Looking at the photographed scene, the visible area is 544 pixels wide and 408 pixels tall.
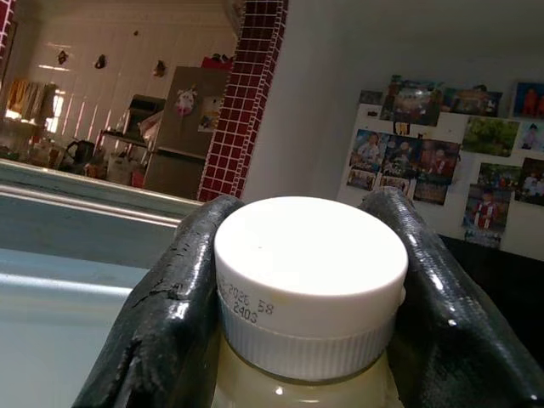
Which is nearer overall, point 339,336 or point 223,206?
point 339,336

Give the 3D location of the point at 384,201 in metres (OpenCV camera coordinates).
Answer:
(0.028, 0.001, 0.085)

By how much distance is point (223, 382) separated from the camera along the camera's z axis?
0.220 feet

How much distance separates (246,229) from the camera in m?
0.07

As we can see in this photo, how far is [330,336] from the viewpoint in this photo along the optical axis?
0.06 metres

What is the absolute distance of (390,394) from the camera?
0.07 meters

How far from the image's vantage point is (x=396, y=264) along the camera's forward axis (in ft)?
0.20

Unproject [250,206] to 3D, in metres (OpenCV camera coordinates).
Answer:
(-0.005, 0.002, 0.080)

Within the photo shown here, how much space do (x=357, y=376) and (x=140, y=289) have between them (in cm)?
4.2

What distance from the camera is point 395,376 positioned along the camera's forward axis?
67mm

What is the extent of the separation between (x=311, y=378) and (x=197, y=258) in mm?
30

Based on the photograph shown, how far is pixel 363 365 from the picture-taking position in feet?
0.20

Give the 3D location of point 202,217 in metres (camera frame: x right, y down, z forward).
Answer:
(-0.016, 0.004, 0.079)

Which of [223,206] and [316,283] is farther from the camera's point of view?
[223,206]

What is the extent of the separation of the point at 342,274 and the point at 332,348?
0.01 m

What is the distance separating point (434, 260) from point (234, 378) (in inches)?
1.72

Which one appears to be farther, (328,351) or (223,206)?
(223,206)

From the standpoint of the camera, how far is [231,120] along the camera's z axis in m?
1.35

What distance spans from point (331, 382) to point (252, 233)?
31 millimetres

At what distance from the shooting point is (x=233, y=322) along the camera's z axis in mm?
62
